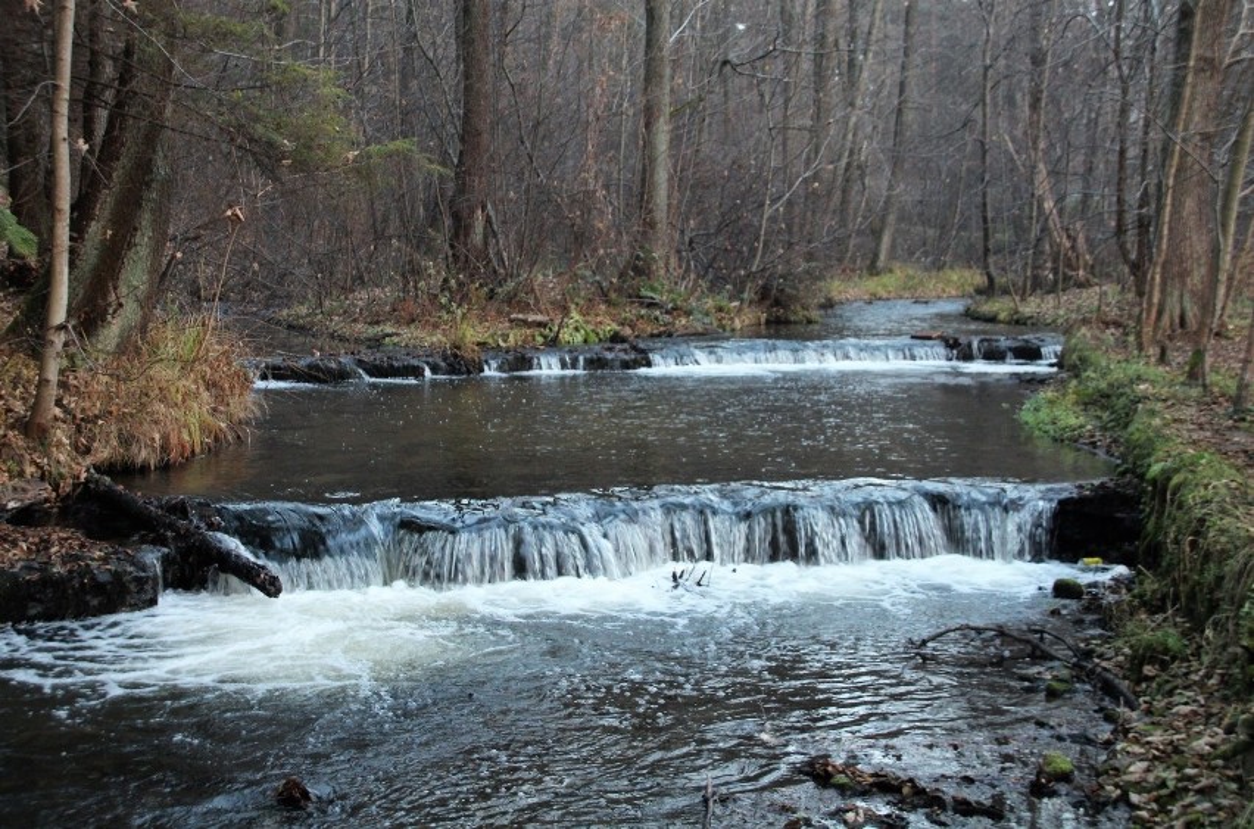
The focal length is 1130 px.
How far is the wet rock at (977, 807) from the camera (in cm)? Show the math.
Edge pixels: (949, 806), (1006, 806)
Real span ≈ 26.1 cm
Span in pixels = 1006 − 949 = 57 px
Depth = focal length × real span / span in pixels = 1130 × 26.1 / 57 = 517.4 cm
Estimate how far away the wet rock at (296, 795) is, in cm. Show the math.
Edge pixels: (274, 797), (313, 797)
Real span ≈ 18.5 cm
Span in pixels = 313 − 274 = 39 px
Depth = focal length × real span / span in pixels = 1130 × 18.5 / 39 = 536.0 cm
